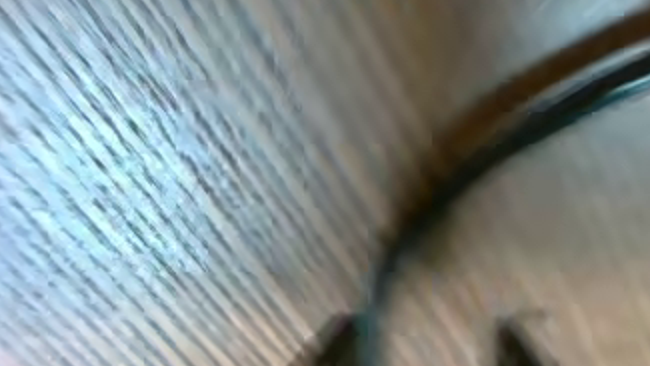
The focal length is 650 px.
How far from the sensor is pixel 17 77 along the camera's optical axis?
0.317ft

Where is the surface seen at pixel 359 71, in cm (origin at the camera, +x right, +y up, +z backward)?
(0.5, 1.6, -9.2)

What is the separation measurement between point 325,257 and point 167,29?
0.144ft

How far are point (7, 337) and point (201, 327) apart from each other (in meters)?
0.033

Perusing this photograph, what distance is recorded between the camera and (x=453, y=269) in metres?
0.110

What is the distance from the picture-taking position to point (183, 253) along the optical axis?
4.41 inches

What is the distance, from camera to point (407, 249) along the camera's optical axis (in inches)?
4.24

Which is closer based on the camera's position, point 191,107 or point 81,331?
point 191,107

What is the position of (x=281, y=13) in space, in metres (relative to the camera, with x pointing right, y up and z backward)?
(-0.006, 0.023, -0.088)

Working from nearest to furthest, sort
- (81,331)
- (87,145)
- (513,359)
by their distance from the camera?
(513,359), (87,145), (81,331)

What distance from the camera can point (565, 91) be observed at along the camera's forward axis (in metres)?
0.090

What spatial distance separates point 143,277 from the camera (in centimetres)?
11.5

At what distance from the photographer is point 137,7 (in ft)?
0.295

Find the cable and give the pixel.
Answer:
(595,89)

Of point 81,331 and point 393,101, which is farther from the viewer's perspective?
point 81,331

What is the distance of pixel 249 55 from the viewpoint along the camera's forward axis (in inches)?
3.63

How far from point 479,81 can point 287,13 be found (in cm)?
2.8

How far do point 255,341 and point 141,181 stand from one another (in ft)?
0.121
